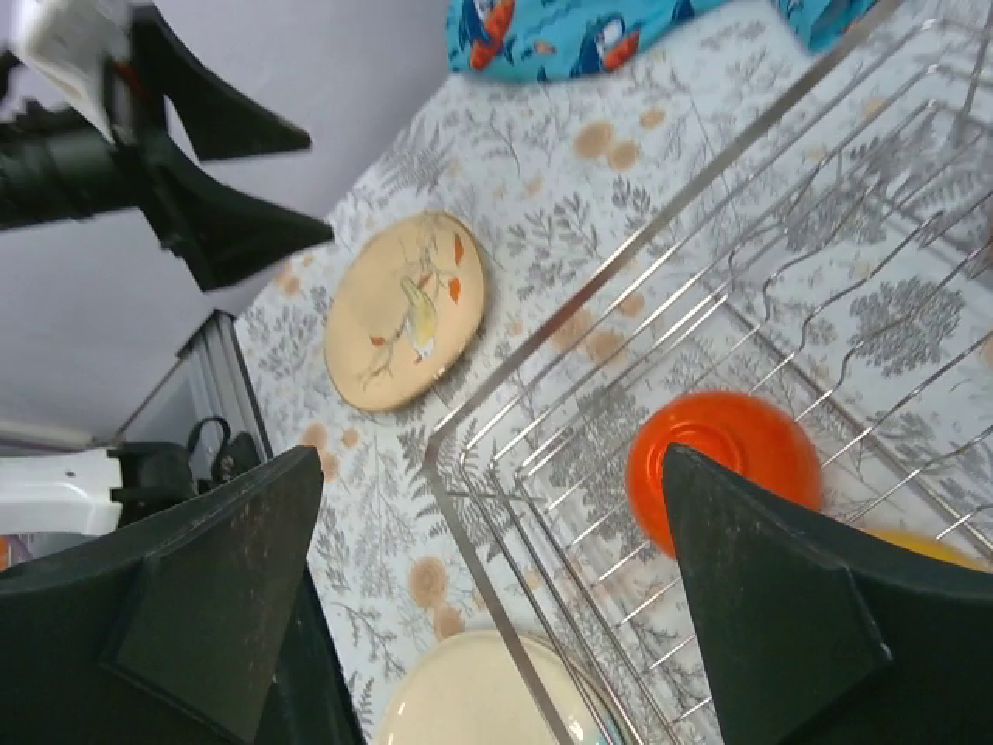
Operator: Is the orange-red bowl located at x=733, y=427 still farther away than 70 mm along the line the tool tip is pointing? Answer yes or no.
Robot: Yes.
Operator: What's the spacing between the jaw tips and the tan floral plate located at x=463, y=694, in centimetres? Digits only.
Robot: 35.1
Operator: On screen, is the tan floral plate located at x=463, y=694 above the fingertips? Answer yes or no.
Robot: No.
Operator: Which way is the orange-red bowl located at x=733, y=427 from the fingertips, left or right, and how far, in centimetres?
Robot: 12.6 right
